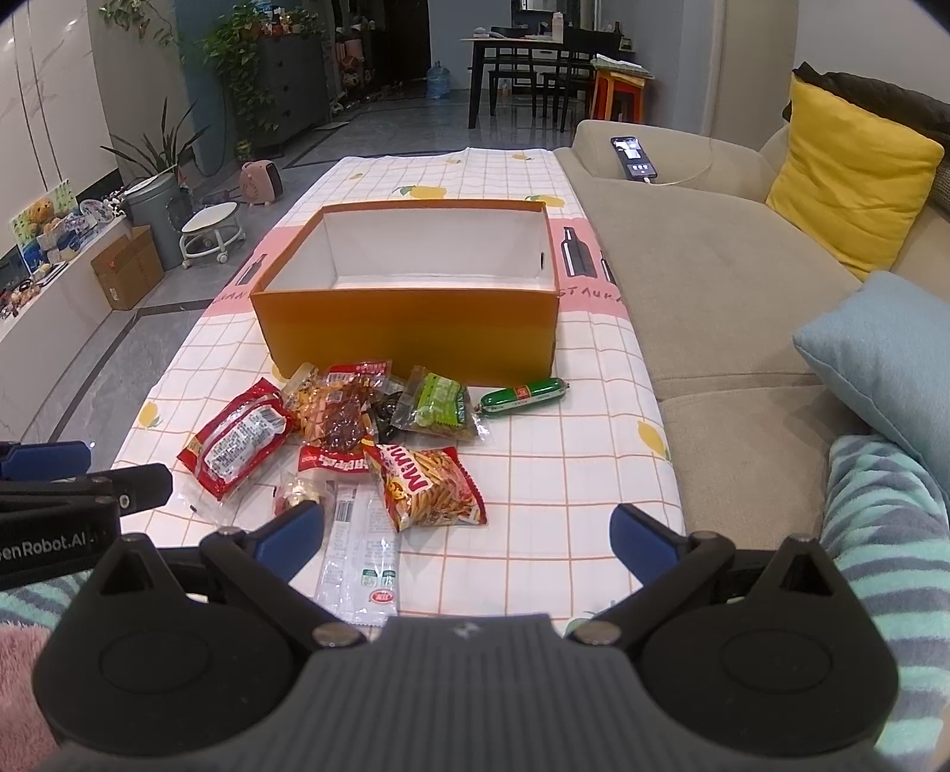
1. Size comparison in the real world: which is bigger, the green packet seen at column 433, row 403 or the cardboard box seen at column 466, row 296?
cardboard box
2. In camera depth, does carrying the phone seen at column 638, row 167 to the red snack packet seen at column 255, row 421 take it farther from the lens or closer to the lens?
closer
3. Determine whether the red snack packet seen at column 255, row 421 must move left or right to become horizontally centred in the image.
right
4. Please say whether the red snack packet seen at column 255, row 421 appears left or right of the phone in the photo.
left
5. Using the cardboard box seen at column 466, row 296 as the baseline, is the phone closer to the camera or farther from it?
farther
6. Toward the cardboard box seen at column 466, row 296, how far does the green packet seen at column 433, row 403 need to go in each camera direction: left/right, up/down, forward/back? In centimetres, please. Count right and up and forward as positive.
[2.8, 9.1, -0.6]
